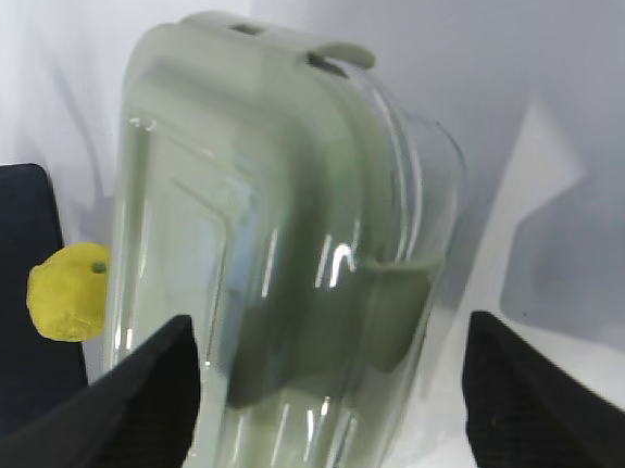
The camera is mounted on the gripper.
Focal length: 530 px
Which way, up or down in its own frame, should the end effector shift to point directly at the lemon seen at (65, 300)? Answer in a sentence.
In the gripper's own frame, pointing straight at the lemon seen at (65, 300) requires the gripper to move down.

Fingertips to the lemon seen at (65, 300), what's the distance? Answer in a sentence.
Measured from the fingertips, the lemon seen at (65, 300) is 19.5 cm away.

